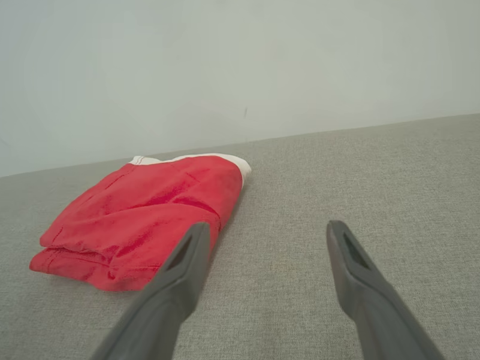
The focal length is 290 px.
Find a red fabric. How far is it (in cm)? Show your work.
Position in the image: (111, 238)
Endpoints: (52, 273), (237, 166)
Span in pixels = √((237 - 52)² + (273 - 166)²) = 214 px
Actual span ≈ 18.7 cm
Depth = focal length × actual span / span in pixels = 290 × 18.7 / 214 = 25.3 cm
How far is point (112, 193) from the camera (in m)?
0.284
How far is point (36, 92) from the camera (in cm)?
58.0
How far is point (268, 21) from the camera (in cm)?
48.7
